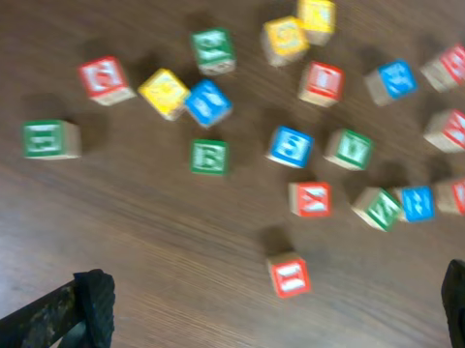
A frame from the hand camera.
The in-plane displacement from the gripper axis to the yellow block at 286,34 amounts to 1.6cm to the right and 6.1cm up.
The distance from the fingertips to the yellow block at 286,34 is 25.7cm.
